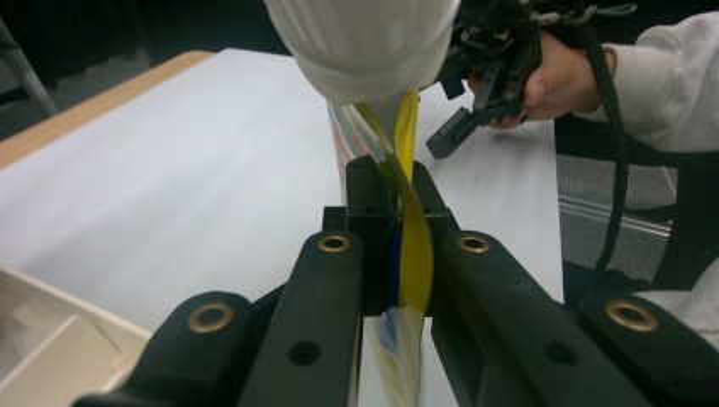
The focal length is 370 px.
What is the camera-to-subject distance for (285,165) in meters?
0.364

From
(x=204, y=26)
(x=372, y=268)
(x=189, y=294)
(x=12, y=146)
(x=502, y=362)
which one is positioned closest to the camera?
(x=502, y=362)

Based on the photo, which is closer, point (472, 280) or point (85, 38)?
point (472, 280)

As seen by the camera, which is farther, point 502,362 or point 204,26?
point 204,26

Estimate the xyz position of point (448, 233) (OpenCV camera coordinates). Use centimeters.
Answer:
(2.1, 0.7, 8.7)

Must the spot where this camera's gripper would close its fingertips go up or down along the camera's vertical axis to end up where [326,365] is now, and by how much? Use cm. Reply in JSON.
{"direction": "down", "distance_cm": 2.7}

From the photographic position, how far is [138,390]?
47mm

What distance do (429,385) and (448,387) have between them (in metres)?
0.010

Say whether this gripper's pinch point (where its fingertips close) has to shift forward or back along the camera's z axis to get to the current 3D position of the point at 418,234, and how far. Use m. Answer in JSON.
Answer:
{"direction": "back", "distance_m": 0.029}

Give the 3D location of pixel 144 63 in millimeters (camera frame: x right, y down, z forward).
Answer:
(-1326, -867, 2256)

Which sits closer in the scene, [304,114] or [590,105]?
[590,105]

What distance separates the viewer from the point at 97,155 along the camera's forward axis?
0.374m

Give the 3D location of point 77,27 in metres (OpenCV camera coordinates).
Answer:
(-1.545, -0.962, 1.997)

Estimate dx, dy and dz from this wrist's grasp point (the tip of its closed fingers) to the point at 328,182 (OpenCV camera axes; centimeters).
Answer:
(-3.4, -1.6, 23.8)

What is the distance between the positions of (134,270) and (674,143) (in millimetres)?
457

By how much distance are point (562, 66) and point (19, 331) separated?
41.3cm

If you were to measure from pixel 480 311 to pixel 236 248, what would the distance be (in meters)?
0.250

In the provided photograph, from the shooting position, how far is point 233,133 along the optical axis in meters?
0.408

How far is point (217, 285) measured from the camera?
0.841 feet

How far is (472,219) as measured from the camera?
1.019ft

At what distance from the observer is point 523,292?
0.063 m

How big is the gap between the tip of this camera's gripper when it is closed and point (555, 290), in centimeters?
21.2

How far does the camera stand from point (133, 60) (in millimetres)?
2314

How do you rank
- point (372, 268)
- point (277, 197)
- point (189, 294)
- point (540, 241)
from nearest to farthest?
point (372, 268) → point (189, 294) → point (540, 241) → point (277, 197)

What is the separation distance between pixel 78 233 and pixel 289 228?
0.551 ft

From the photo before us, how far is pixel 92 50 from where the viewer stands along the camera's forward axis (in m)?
2.104

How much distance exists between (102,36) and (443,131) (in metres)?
2.590
